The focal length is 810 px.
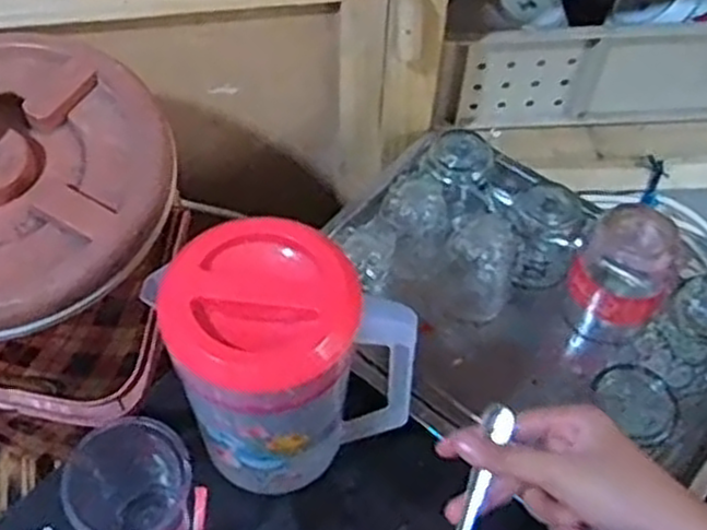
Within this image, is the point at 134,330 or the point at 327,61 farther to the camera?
the point at 327,61

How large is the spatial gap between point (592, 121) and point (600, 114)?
1.3 cm

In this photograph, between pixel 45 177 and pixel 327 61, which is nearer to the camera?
pixel 45 177

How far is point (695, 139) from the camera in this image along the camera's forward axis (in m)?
0.922

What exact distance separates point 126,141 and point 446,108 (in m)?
0.418

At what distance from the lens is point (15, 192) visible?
59.0 centimetres

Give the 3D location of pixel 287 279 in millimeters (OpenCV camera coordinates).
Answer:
(-42, 9, 513)

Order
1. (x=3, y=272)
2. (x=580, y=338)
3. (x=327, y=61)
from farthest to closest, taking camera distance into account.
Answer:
1. (x=327, y=61)
2. (x=580, y=338)
3. (x=3, y=272)

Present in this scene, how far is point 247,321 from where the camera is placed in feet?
1.652

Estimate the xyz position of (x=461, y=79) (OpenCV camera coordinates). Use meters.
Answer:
(0.114, -0.198, 0.873)

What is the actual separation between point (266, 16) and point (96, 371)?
0.371 m

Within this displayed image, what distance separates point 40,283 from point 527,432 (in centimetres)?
32.9

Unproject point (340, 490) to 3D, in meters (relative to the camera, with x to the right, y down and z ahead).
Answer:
(-0.012, 0.183, 0.664)

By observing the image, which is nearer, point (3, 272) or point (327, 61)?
point (3, 272)

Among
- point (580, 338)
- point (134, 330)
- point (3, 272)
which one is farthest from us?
point (580, 338)

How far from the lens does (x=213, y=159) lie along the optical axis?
885mm

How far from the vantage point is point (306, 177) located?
930mm

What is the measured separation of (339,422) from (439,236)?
19.6 centimetres

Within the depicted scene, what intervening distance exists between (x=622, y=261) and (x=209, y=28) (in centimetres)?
44.4

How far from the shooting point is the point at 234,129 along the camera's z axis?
2.853ft

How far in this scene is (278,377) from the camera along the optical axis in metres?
0.499

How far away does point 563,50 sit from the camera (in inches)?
33.75

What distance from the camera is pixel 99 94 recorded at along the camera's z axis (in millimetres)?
630
